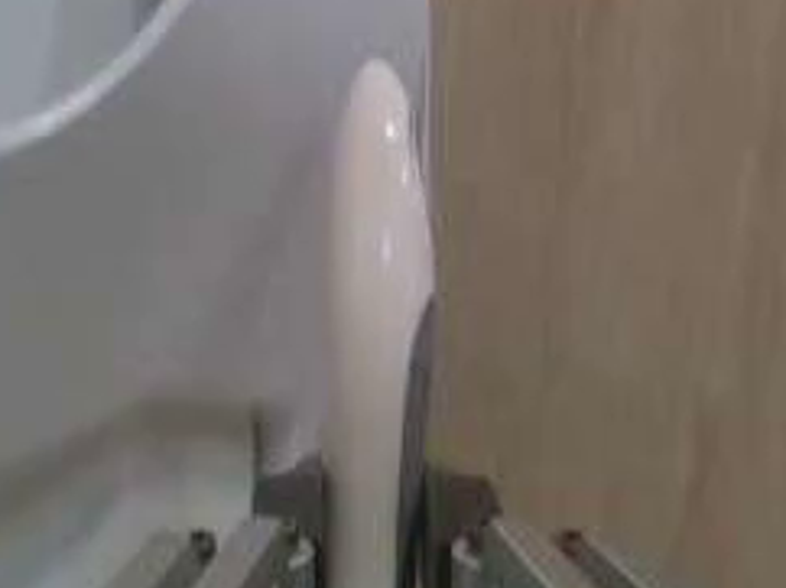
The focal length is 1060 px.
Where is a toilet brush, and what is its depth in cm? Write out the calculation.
Position in the image: (368, 326)
Edge pixels: (328, 341), (431, 344)
Span in pixels = sqrt((431 - 328)**2 + (344 - 341)**2) = 103 px
True span ~ 2.0 cm
Distance = focal length * true span / span in pixels = 1060 * 2.0 / 103 = 20.6 cm
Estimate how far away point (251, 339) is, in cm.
32.0
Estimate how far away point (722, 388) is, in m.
0.602
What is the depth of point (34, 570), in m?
0.295
